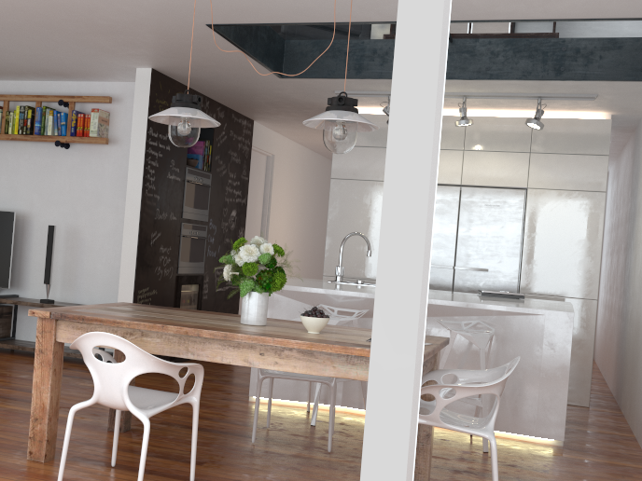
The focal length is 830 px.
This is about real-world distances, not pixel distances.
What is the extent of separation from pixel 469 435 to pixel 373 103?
10.7 ft

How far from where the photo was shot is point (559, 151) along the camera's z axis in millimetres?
7275

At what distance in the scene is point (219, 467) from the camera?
4.13 meters

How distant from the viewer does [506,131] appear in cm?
739

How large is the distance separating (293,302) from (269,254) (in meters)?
1.89

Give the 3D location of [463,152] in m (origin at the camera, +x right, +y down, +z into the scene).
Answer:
(1.26, -0.79, 7.49)

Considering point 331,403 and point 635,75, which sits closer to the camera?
point 331,403

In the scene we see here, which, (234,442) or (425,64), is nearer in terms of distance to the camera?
(425,64)

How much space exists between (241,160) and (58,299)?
2.46 meters

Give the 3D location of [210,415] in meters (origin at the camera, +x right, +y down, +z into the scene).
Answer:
(-0.72, 1.15, 5.38)

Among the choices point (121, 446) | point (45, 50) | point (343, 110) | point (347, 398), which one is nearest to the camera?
point (343, 110)

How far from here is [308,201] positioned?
11.3m

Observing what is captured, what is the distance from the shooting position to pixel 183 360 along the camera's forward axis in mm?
7645

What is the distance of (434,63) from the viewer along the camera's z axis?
158 centimetres

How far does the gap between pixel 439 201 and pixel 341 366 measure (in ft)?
13.7

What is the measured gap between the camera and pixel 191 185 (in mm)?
7531

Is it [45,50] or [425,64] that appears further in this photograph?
[45,50]

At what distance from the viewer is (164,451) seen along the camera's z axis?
4336 mm

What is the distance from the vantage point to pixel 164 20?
517cm

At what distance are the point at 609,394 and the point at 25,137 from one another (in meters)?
5.96

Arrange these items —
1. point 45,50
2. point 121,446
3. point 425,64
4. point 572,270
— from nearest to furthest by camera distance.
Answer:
point 425,64 < point 121,446 < point 45,50 < point 572,270

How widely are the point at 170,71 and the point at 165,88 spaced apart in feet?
0.71

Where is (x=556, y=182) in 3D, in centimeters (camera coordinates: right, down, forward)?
(202, -50, 727)
